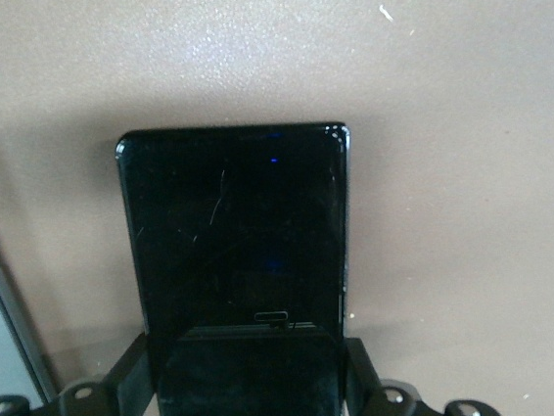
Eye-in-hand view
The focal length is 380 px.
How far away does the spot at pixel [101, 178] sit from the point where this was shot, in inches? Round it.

Approx. 5 inches.

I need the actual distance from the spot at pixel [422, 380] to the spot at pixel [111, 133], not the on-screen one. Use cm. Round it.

Approx. 16 centimetres.

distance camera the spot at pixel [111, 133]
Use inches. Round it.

Approx. 5 inches.

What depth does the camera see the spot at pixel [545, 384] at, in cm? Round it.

Approx. 17 centimetres.

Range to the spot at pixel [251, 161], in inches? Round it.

Approx. 4 inches.

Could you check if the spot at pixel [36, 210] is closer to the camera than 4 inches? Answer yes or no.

No.

